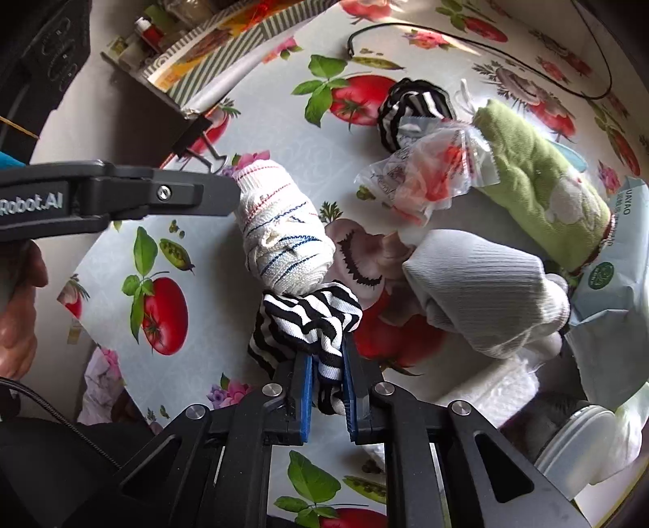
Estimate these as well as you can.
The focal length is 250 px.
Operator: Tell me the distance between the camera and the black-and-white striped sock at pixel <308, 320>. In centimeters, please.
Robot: About 11.0 cm
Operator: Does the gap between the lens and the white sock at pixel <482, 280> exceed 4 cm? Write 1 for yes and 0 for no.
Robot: 1
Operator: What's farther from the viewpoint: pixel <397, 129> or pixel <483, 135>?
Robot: Pixel <397, 129>
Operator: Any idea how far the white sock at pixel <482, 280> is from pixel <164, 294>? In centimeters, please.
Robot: About 22.7 cm
